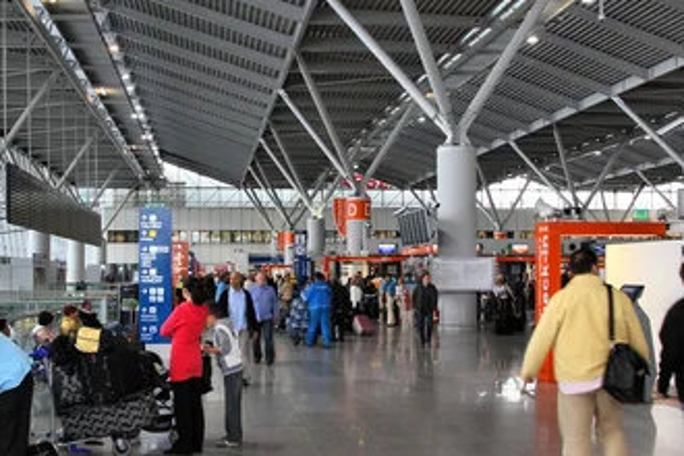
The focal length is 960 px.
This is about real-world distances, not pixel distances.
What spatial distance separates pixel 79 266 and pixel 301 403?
55388 mm

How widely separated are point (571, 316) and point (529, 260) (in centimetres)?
2839

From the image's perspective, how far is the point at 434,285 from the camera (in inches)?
855

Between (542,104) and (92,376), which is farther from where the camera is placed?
(542,104)

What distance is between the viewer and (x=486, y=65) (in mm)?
28962

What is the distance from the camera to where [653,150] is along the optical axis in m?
54.1

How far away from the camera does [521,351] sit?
1970cm

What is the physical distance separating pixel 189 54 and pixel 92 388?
2256 cm

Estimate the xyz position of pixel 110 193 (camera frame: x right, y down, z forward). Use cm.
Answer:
(-1841, -273, 7579)

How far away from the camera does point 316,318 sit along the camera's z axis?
2114cm

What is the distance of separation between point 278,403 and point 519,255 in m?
22.8

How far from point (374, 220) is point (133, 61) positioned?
45.6m

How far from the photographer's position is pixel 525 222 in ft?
254

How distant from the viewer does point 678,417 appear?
10541mm

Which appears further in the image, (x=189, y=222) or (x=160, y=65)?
(x=189, y=222)

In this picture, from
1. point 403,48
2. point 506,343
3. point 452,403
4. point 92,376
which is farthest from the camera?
point 403,48

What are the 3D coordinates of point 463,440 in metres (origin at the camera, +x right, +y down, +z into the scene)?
(1.13, 1.98, 9.00)

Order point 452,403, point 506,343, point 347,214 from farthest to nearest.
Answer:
1. point 347,214
2. point 506,343
3. point 452,403

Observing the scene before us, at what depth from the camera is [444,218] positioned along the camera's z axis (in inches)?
934

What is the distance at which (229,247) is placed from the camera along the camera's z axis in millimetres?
74470

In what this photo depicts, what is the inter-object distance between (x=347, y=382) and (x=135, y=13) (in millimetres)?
15046

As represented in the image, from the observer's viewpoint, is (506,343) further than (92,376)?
Yes

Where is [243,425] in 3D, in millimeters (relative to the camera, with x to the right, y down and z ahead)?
(-1028, 2067, 9937)
